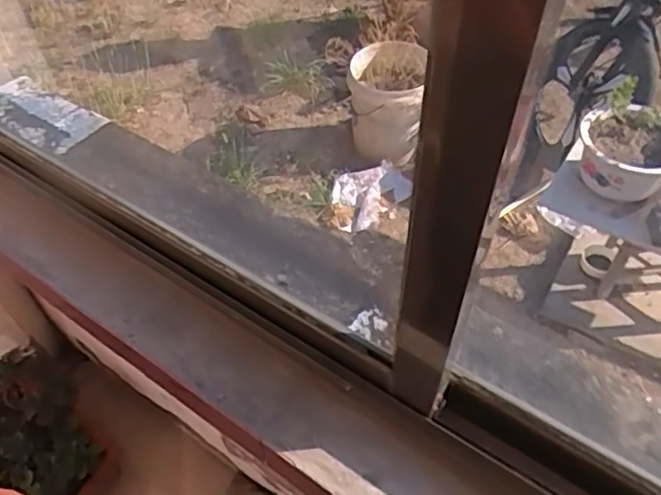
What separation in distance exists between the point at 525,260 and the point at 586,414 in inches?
49.17

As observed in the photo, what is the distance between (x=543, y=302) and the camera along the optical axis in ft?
5.75

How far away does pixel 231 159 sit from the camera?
1969 millimetres

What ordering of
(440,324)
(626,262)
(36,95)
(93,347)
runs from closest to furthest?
(440,324), (36,95), (93,347), (626,262)

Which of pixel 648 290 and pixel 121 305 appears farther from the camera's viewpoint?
pixel 648 290

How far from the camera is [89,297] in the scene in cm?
74.8

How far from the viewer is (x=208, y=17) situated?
2.33m

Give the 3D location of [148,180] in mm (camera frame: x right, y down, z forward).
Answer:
(-273, -100, 884)

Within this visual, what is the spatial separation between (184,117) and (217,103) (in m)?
0.14

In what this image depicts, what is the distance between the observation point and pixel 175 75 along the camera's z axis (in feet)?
7.25

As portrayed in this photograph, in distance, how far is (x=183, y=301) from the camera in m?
0.74

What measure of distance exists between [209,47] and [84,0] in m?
0.72

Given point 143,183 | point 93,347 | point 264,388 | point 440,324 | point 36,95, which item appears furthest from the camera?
point 93,347

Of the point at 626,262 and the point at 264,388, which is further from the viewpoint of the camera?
the point at 626,262

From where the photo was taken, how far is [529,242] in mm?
1873

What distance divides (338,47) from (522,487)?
1.32 meters

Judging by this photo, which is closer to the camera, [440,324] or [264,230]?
[440,324]

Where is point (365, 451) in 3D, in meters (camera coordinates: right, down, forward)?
(0.035, 0.211, 0.638)

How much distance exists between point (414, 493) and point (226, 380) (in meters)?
0.23

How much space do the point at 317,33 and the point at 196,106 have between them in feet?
1.83

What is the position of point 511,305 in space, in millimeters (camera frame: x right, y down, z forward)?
(520, 165, 1786)

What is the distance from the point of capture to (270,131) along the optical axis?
2174 millimetres

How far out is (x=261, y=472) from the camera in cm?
112.3
